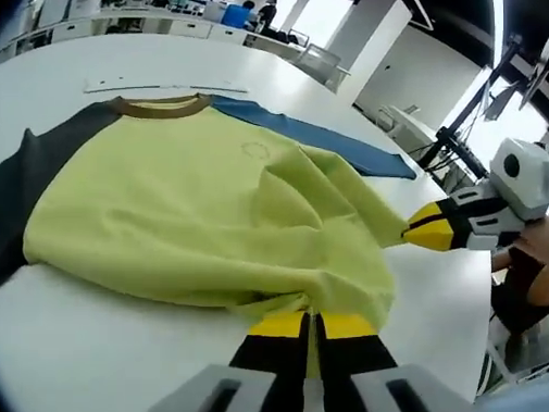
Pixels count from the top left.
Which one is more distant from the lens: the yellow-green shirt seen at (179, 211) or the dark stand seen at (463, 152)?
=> The dark stand.
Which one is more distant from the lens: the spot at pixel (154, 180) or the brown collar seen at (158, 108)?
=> The brown collar seen at (158, 108).
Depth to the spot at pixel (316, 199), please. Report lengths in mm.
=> 188mm.
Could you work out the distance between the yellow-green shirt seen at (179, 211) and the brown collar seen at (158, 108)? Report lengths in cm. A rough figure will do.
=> 16cm.
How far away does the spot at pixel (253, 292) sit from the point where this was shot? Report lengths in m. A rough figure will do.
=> 0.13m.
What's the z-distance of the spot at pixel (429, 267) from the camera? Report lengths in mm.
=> 230mm.
